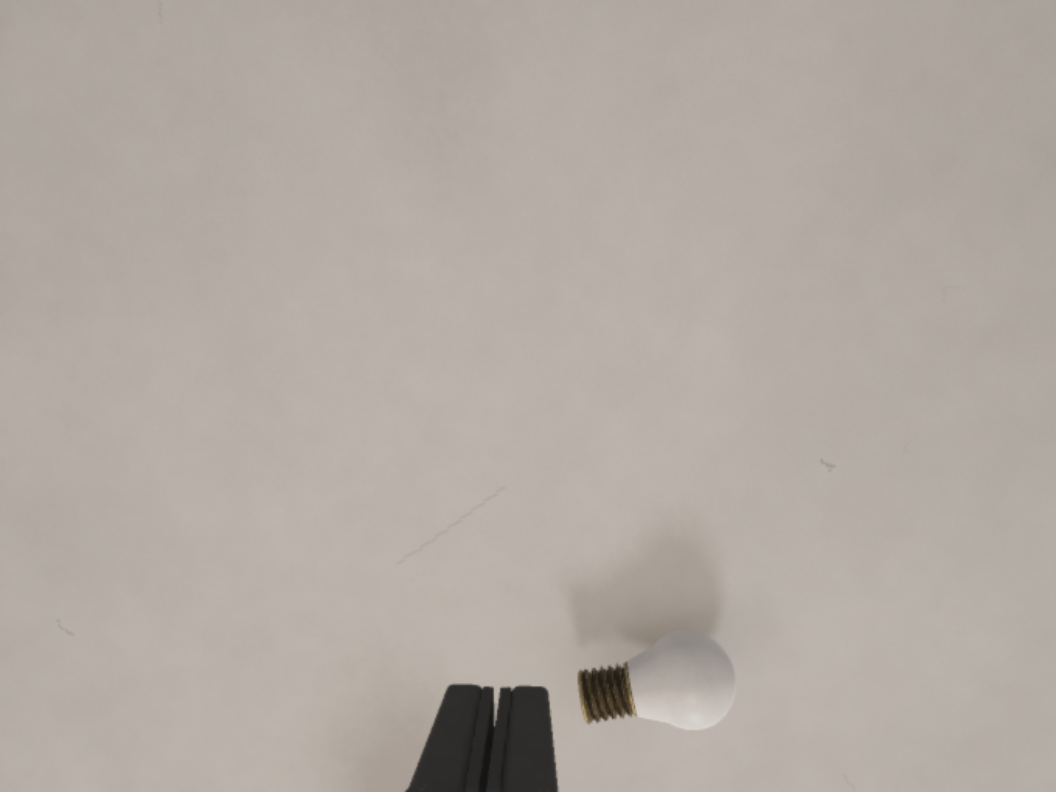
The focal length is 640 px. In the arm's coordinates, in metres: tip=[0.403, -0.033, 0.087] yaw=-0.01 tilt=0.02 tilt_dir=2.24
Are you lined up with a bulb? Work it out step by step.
Bulb: pixel (663, 684)
Spot straight below the gripper: (529, 523)
Gap right in the image ≈ 0.036 m
Gap up in the image ≈ -0.034 m
Image right, in the arm's axes = (cos(yaw), sin(yaw)) = (cos(-0.01), sin(-0.01)) = (1.000, -0.010)
Image up, in the arm's axes = (-sin(yaw), cos(yaw)) = (0.010, 1.000)
Move = gap right · image right + gap up · image up = 0.036 · (1.000, -0.010) + (-0.034) · (0.010, 1.000) = (0.036, -0.034) m
Goal = tip + move = (0.403, -0.033) + (0.036, -0.034) = (0.439, -0.067) m
Distance to move = √(0.036² + (-0.034)²) = 0.050 m
Lined up (within 0.02 m)? 0.050 ≥ 0.02, so no
